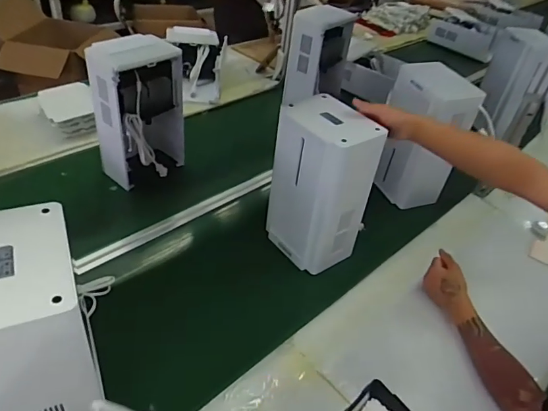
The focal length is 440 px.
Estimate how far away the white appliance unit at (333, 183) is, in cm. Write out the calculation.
Opposite edges: (341, 102), (296, 266)
Physical span ≈ 37.9 cm
Span in pixels = sqrt((341 - 296)^2 + (266 - 102)^2) = 170 px
Depth = focal length * physical span / span in pixels = 440 * 37.9 / 170 = 98.1 cm
